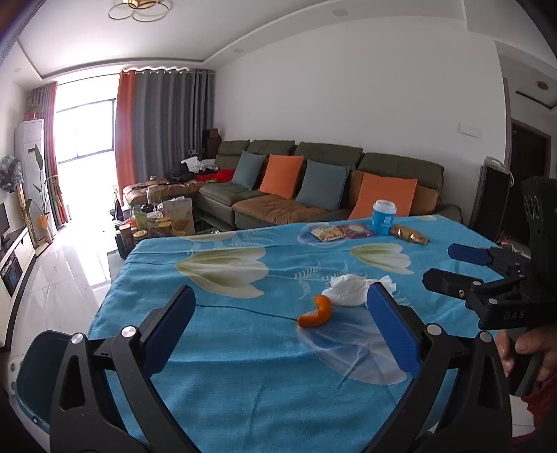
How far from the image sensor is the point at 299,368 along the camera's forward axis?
0.179 meters

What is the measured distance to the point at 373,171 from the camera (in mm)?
1588

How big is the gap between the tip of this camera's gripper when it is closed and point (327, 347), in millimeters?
134

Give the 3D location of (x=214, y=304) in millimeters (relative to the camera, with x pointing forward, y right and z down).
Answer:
(262, -88, 105)

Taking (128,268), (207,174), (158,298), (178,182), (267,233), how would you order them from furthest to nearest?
(207,174)
(178,182)
(267,233)
(128,268)
(158,298)

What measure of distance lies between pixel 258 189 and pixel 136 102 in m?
2.767

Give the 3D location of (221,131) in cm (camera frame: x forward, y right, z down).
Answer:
(351.6, -107.4, -168.7)

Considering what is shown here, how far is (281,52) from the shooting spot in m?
2.208

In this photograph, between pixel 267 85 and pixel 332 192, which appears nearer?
pixel 332 192

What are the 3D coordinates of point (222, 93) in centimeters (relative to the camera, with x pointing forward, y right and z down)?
(327.8, -105.7, -238.4)

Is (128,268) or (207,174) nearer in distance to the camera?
(128,268)

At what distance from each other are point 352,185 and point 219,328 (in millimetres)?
1618

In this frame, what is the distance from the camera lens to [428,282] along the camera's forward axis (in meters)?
0.141

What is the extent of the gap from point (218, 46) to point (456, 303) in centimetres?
377.6

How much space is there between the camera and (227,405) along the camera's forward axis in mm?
134

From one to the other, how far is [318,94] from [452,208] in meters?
1.789

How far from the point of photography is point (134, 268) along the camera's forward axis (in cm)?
30.7

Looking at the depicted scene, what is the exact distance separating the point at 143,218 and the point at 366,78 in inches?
86.64

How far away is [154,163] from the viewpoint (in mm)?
3177

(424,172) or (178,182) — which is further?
(178,182)

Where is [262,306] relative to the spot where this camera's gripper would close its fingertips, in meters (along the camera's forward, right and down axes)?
(0.135, -0.024, 0.071)

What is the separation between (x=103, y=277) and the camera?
4.286 ft

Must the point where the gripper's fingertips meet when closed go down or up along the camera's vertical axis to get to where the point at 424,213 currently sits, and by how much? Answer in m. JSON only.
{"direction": "up", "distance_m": 0.115}

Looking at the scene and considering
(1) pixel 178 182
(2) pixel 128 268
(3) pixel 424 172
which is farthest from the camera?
(1) pixel 178 182

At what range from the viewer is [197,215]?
7.678 feet

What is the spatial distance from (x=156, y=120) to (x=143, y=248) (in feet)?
11.985

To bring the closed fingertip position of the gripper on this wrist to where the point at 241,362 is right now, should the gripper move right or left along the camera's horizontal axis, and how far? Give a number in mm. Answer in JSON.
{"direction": "left", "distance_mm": 40}
